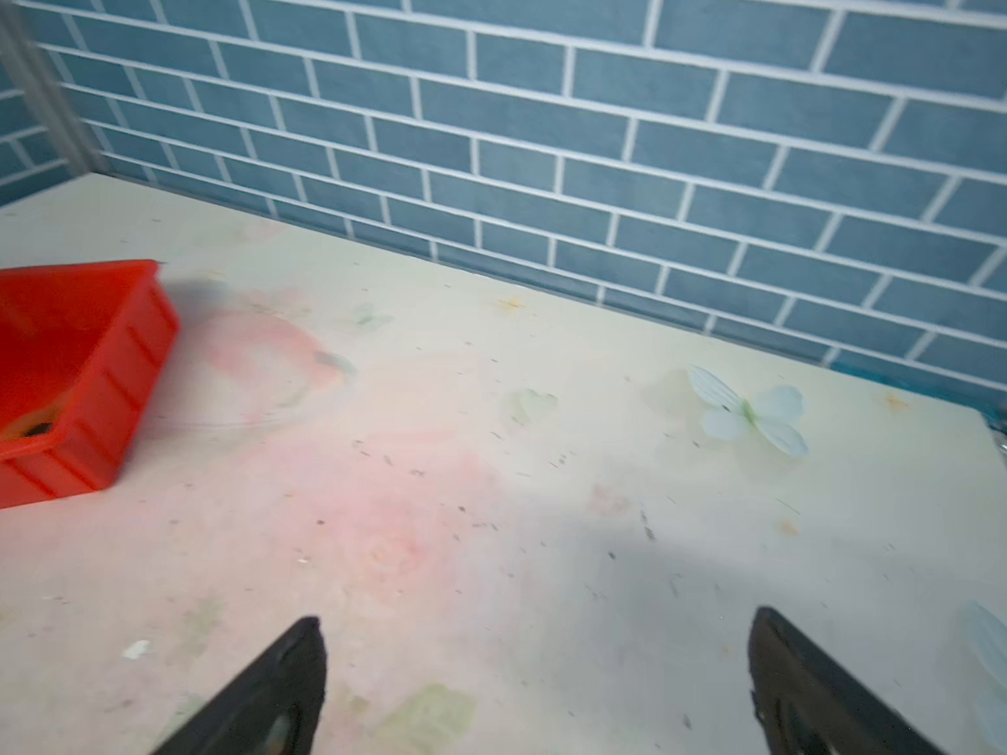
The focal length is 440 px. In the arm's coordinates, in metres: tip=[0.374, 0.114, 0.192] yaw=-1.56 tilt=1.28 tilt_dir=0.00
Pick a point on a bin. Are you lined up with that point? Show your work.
Bin: at (119, 408)
Going straight down, the gripper lands: below the image
Gap right in the image ≈ -0.290 m
Gap up in the image ≈ 0.187 m
Image right, in the arm's axes = (cos(yaw), sin(yaw)) = (cos(-1.56), sin(-1.56)) = (0.011, -1.000)
Image up, in the arm's axes = (-sin(yaw), cos(yaw)) = (1.000, 0.011)
Move = gap right * image right + gap up * image up = -0.290 * (0.011, -1.000) + 0.187 * (1.000, 0.011) = (0.184, 0.292) m
Goal = tip + move = (0.374, 0.114) + (0.184, 0.292) = (0.558, 0.406) m
Distance to move = sqrt(0.184^2 + 0.292^2) = 0.345 m
Lined up (within 0.02 m)? 0.345 >= 0.02, so no
